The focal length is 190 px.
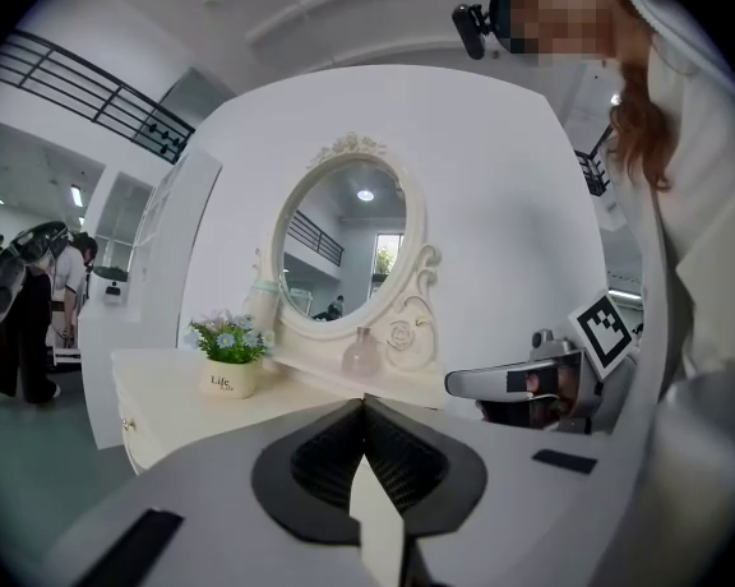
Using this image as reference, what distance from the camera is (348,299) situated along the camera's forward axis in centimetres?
56.0

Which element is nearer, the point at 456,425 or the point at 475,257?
the point at 456,425

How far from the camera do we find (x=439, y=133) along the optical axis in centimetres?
54.8

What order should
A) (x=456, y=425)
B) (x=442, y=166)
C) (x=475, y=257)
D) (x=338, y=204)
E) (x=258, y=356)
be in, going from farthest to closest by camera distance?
(x=338, y=204)
(x=442, y=166)
(x=475, y=257)
(x=258, y=356)
(x=456, y=425)

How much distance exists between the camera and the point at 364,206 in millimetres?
598

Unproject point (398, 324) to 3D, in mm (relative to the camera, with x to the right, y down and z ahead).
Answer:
(73, 73, 443)

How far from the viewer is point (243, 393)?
33.7cm

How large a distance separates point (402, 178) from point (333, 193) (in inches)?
10.56

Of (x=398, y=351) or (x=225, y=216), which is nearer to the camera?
(x=398, y=351)

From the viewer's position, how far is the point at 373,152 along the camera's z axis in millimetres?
557

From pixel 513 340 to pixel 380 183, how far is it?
1.942 ft

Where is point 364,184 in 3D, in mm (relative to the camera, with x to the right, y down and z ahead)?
(-10, -372, 609)

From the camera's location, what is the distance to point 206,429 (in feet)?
0.679

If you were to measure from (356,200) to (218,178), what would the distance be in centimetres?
122.3

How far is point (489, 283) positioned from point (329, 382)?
1.591 ft

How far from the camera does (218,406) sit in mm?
281

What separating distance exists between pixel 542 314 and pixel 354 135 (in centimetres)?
79.9

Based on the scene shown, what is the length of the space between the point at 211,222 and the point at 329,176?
0.847 metres

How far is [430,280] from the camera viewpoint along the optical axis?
0.478m

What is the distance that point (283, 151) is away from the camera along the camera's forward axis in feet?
2.678

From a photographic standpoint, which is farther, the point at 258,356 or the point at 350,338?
the point at 350,338

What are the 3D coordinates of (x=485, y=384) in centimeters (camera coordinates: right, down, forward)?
(11.0, 8.3, 15.1)

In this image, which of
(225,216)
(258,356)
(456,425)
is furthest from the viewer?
(225,216)
